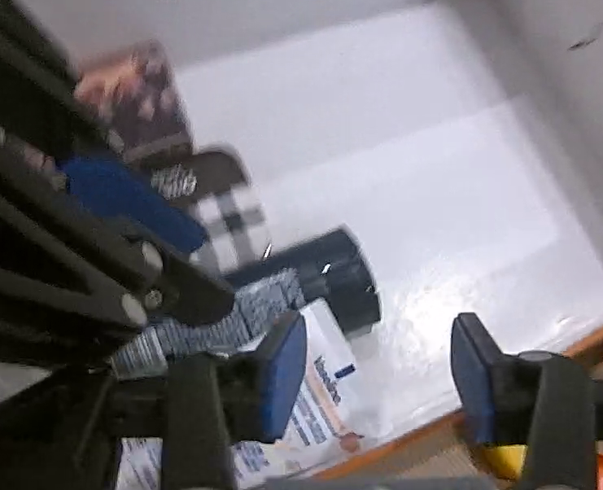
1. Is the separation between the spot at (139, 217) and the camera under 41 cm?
Yes.
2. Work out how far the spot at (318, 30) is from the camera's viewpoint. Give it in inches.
Around 12.6 in.
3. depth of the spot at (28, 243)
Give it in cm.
Around 11.0 cm.
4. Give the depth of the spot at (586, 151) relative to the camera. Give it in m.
Around 0.288 m.
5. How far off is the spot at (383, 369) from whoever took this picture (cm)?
Around 25.0 cm.
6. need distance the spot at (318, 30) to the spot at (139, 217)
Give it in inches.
Around 7.3 in.
